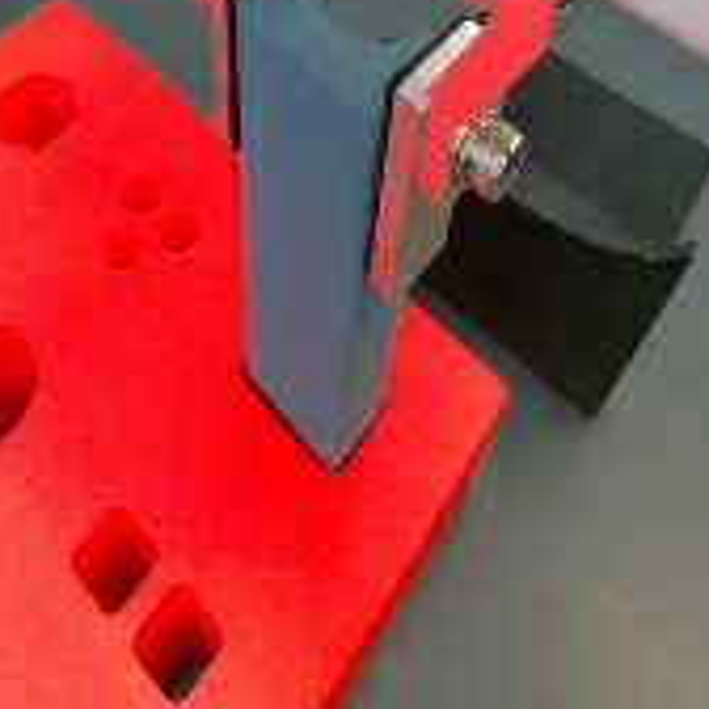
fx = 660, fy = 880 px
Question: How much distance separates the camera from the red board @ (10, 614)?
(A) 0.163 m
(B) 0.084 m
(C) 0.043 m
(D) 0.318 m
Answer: (A) 0.163 m

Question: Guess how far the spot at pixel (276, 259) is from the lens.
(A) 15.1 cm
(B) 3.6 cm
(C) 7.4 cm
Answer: (A) 15.1 cm

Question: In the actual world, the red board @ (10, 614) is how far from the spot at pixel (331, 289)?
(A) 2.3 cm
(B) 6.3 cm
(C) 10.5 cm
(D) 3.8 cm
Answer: (C) 10.5 cm

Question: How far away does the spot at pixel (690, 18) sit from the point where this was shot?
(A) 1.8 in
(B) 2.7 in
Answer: (B) 2.7 in

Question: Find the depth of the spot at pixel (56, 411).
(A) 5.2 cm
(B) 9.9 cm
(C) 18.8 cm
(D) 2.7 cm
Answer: (C) 18.8 cm

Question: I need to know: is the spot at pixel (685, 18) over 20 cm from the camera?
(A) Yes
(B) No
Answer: (B) No

